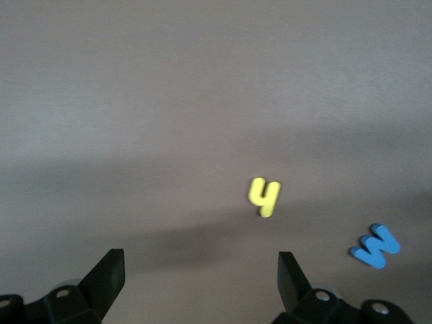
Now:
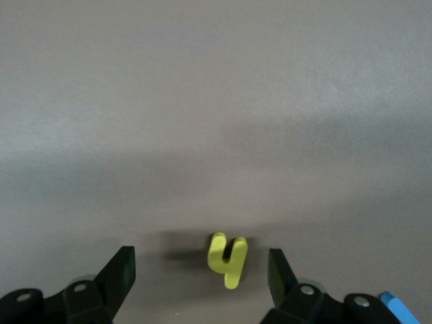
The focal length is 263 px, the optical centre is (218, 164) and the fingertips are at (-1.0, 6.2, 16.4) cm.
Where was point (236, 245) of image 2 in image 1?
[269, 185]
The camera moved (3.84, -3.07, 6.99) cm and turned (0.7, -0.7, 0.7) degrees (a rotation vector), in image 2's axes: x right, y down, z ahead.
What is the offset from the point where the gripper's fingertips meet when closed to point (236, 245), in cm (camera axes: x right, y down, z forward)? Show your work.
Same point in image 1: (269, 185)
Lens distortion: small
Corrected for the turn = (269, 185) rotated by (-0.7, 0.7, -0.7) degrees = (273, 188)
Parallax in y = 188 - 245 = -57 px
Pixels from centre = 188 - 164 = 24 px
Depth = (focal length * move down - pixels from centre * move ahead) / parallax = (263 * (-3.07) - 24 * 6.99) / (-57) = (-807.41 - 167.76) / (-57) = -975.17 / (-57) = 17.1 cm
Right of the camera = (x - centre x) * depth / focal length = (236 - 218) * 17.1 / 263 = 1.2 cm
Down from the camera = (y - centre y) * depth / focal length = (245 - 164) * 17.1 / 263 = 5.3 cm
From the fingertips = (right, down, depth) - fingertips = (1.2, 5.3, 17.1) - (-1.0, 6.2, 16.4) = (2.2, -0.9, 0.7) cm
Would the fingertips close on that exact spot? maybe
